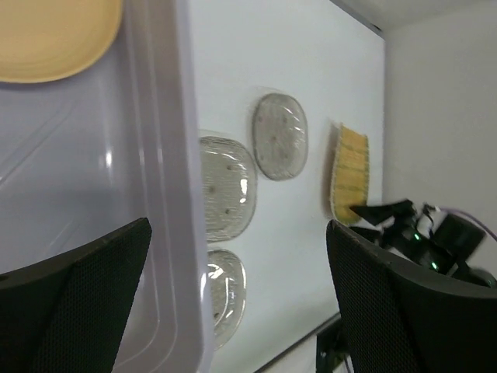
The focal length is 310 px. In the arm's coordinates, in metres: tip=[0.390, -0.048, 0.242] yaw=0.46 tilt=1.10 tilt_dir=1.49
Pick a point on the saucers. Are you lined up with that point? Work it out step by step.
Saucers: at (281, 135)
Where the gripper would land, going straight down: (86, 202)
Offset right in the image ≈ 0.319 m
Offset up in the image ≈ 0.105 m
Image right, in the arm's axes = (cos(yaw), sin(yaw)) = (cos(0.46), sin(0.46)) = (0.896, 0.444)
Image up, in the arm's axes = (-sin(yaw), cos(yaw)) = (-0.444, 0.896)
Move = offset right × image right + offset up × image up = 0.319 × (0.896, 0.444) + 0.105 × (-0.444, 0.896) = (0.239, 0.236) m
Goal = tip + move = (0.390, -0.048) + (0.239, 0.236) = (0.629, 0.188) m
Length of the move = √(0.239² + 0.236²) = 0.336 m
Lined up (within 0.02 m)? 0.336 ≥ 0.02, so no
